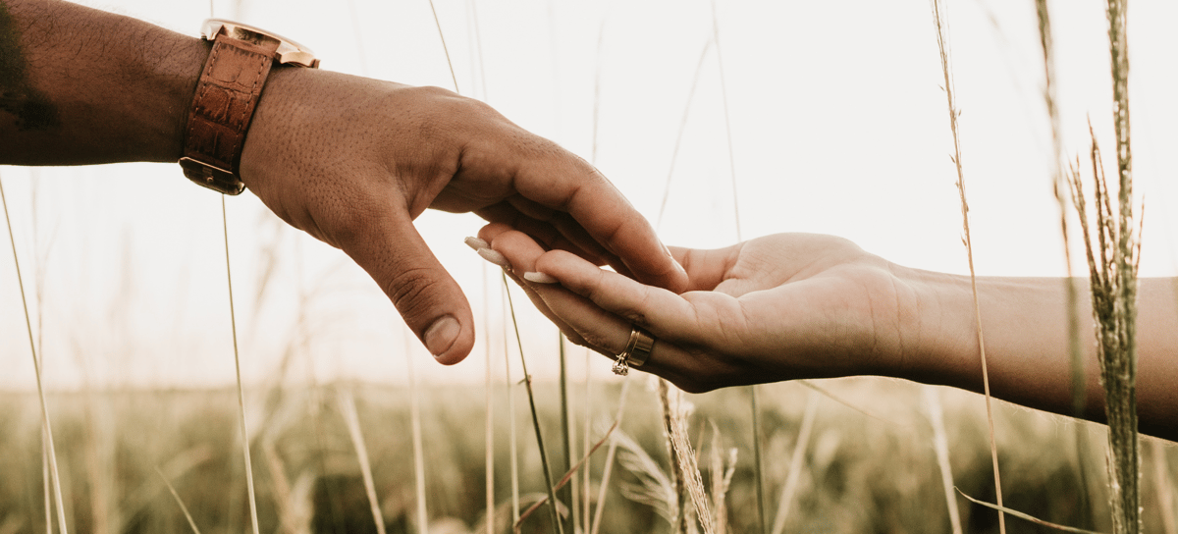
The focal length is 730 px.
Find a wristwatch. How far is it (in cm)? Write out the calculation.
Location: (231, 99)
Opposite edges: (200, 184), (257, 28)
Apparent size = √((257 - 200)² + (184 - 28)²) = 166 px
Actual size ≈ 6.3 cm
Depth = focal length × actual size / apparent size = 730 × 6.3 / 166 = 27.7 cm
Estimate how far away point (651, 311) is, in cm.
28.5
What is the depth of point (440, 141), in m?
0.268
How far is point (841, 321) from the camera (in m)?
0.304
